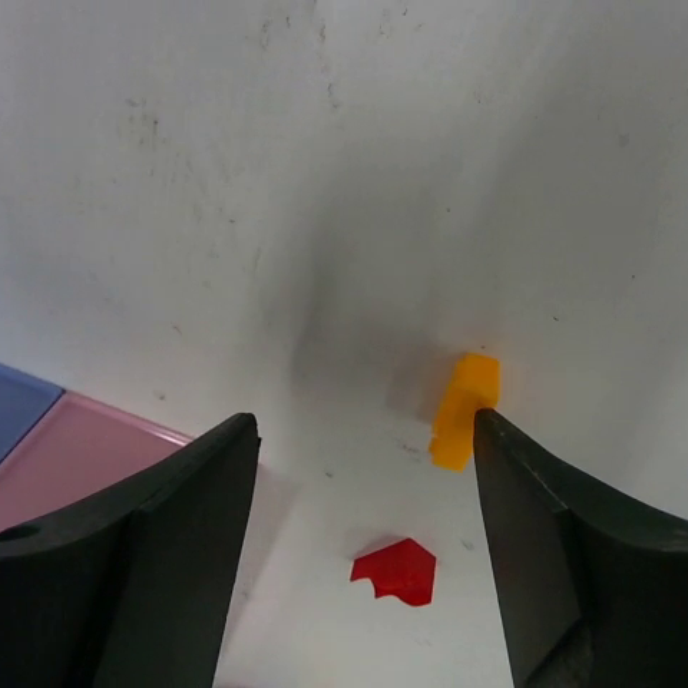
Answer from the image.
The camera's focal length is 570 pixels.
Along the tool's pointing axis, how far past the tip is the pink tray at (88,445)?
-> 14 millimetres
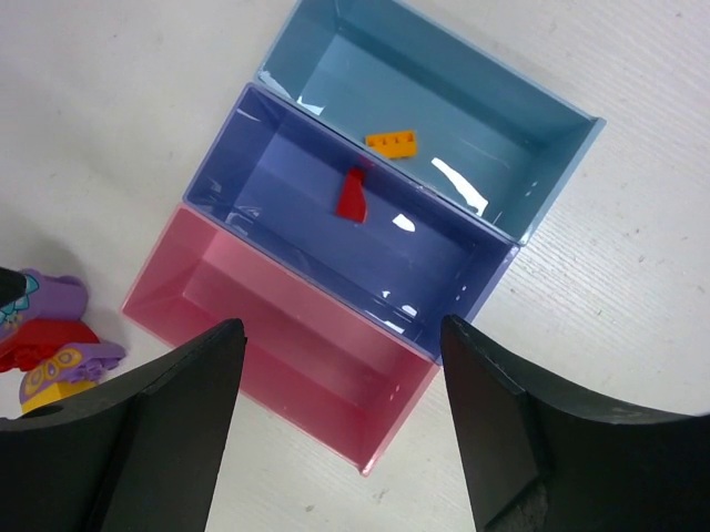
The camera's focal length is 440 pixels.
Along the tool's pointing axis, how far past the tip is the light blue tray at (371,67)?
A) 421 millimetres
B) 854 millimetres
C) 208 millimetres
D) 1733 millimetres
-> C
